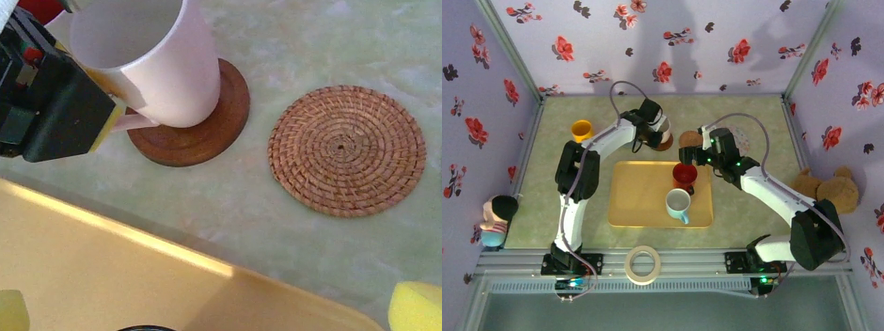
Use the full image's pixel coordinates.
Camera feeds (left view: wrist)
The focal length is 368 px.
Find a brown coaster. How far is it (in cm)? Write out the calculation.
Location: (213, 127)
Edge pixels: (151, 160), (247, 84)
Size in pixels = √((247 - 151)² + (160 - 84)²) = 122 px
True size ≈ 10.2 cm
Depth = focal length · true size / size in pixels = 368 · 10.2 / 122 = 30.8 cm
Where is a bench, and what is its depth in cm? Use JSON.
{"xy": [349, 10], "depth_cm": 32.8}
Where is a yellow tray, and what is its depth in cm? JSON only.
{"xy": [86, 274], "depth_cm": 27.5}
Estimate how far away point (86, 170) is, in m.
0.323
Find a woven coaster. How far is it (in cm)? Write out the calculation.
Location: (348, 150)
Edge pixels: (286, 110), (410, 192)
Size in pixels = √((410 - 286)² + (192 - 110)²) = 149 px
True size ≈ 10.6 cm
Depth = focal length · true size / size in pixels = 368 · 10.6 / 149 = 26.2 cm
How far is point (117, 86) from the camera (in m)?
0.220
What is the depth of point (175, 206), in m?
0.285
